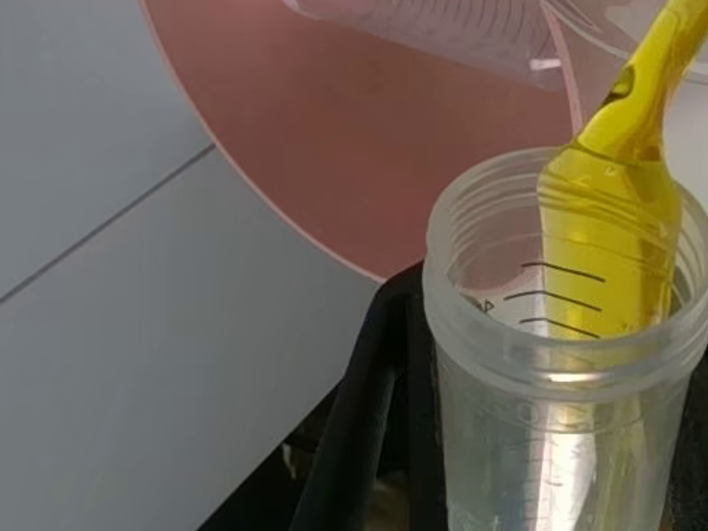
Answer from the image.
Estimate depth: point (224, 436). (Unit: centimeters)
About 67.4 cm.
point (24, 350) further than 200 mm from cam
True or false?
True.
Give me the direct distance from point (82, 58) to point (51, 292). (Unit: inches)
About 4.5 in.
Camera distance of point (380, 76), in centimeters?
About 30.4 cm.
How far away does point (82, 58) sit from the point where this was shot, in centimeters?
About 36.4 cm.
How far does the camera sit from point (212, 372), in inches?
About 23.7 in.
